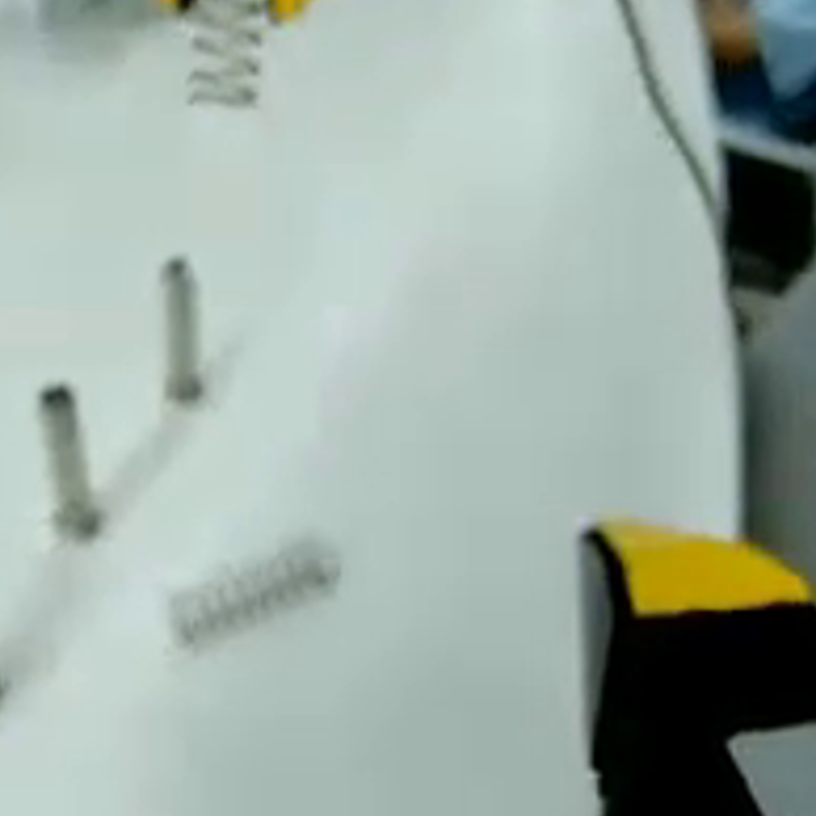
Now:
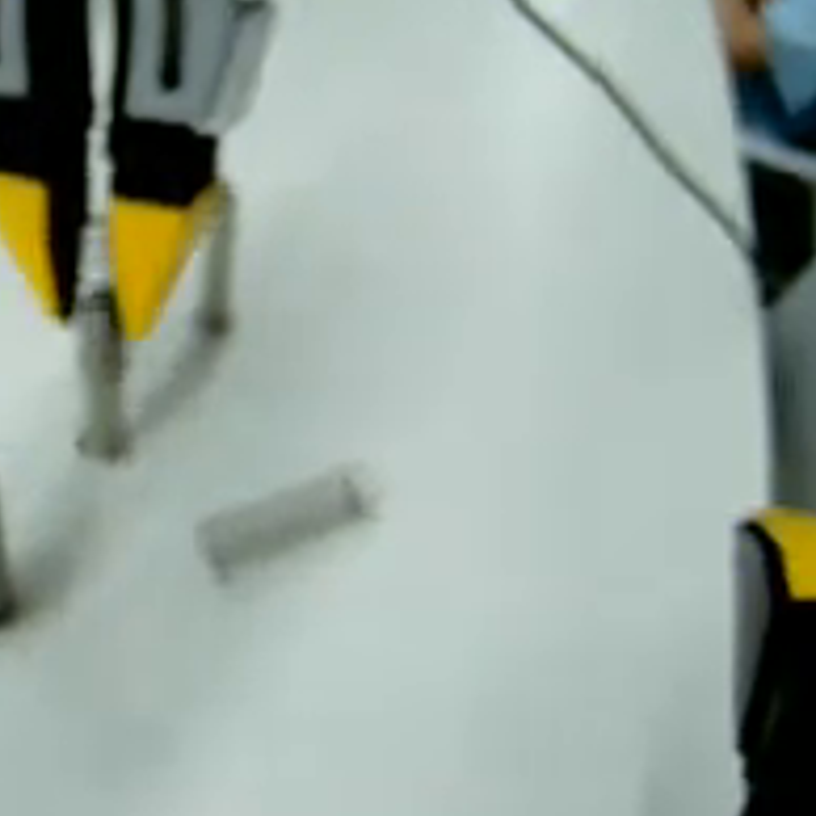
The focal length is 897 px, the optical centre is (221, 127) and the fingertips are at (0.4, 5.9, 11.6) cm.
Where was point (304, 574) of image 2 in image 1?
[268, 649]
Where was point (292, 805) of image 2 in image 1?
out of view
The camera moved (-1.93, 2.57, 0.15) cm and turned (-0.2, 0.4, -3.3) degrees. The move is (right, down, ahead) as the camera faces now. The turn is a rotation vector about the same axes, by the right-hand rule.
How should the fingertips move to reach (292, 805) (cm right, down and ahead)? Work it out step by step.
Match in image 1: out of view, so can't triangulate
Estimated depth ≈ 16.0 cm
Right of the camera ≈ 1.6 cm
Down from the camera ≈ 15.4 cm
From the fingertips = (right, down, depth) - fingertips = (1.6, 15.4, 16.0) - (0.4, 5.9, 11.6) = (1.2, 9.5, 4.4) cm
Is that point where the fingertips would close? no
